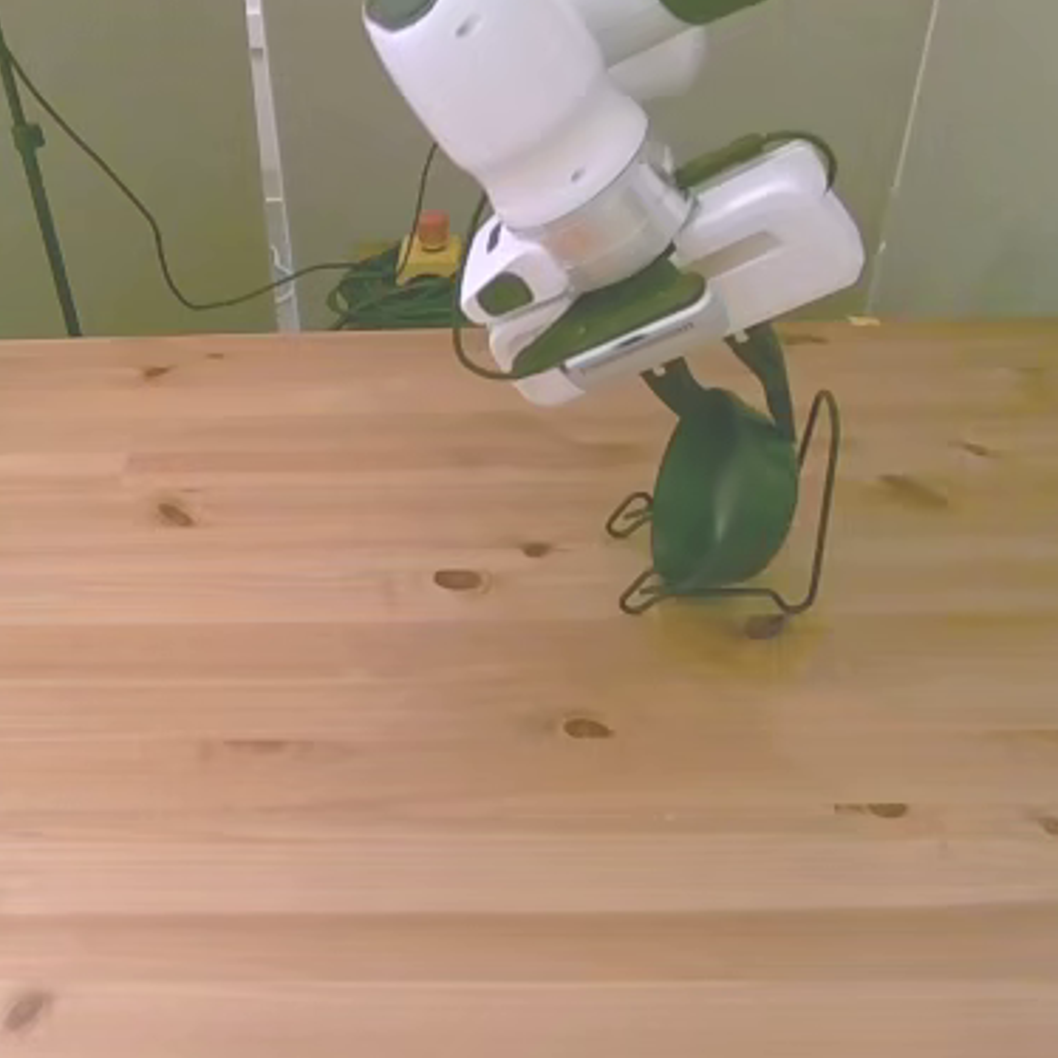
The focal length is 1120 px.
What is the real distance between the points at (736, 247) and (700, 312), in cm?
4.2
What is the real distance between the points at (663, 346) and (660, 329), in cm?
1.2
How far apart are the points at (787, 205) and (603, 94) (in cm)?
10.3
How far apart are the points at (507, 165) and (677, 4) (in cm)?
11.0
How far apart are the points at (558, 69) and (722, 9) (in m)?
0.095
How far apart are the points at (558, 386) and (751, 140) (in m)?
0.175
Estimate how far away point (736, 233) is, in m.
0.544
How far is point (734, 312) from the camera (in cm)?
57.7
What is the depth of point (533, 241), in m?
0.546
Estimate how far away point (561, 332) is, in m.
0.611
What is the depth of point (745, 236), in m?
0.547
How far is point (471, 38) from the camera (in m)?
0.476
